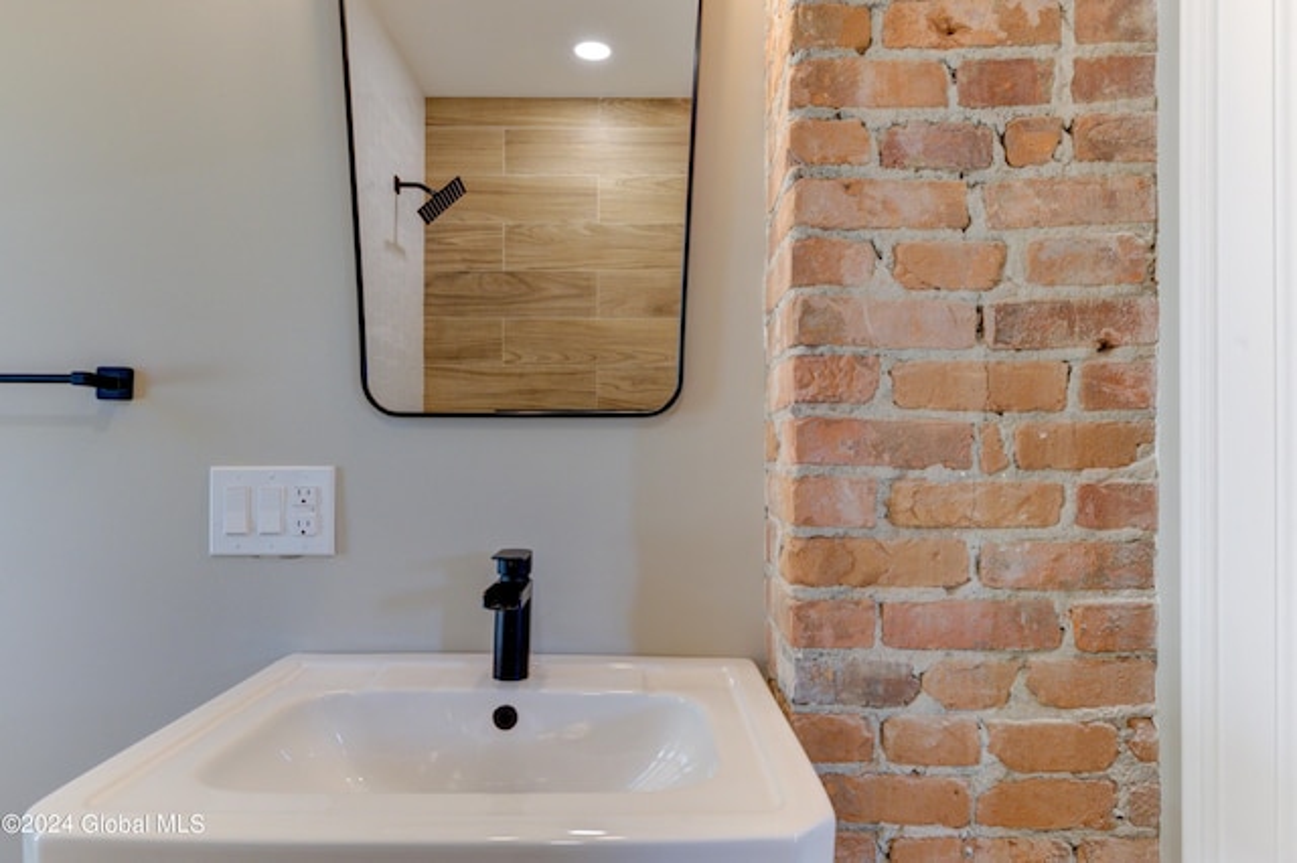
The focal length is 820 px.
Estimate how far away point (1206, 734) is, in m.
0.811
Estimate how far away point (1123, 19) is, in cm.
86.8
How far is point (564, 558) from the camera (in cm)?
105.0
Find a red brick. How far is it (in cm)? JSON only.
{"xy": [876, 323], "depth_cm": 87.1}
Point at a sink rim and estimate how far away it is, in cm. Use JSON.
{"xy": [519, 817], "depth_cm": 65.8}
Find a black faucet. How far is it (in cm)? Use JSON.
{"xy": [511, 614], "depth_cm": 95.6}
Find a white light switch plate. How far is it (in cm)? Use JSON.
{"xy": [272, 511], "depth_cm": 104.8}
